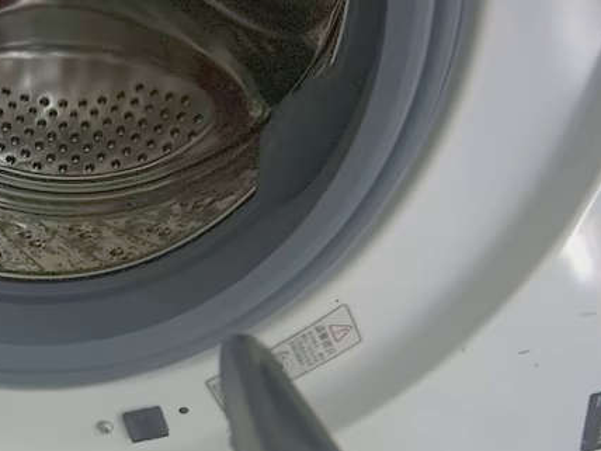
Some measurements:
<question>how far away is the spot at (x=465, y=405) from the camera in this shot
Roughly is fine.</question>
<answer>Roughly 37 cm from the viewpoint.</answer>
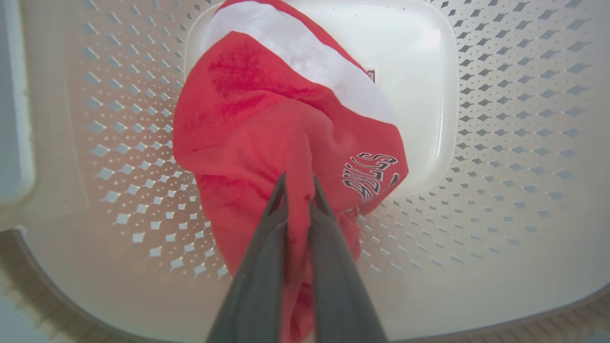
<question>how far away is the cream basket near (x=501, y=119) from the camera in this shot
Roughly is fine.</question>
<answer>Roughly 19 cm from the viewpoint.</answer>
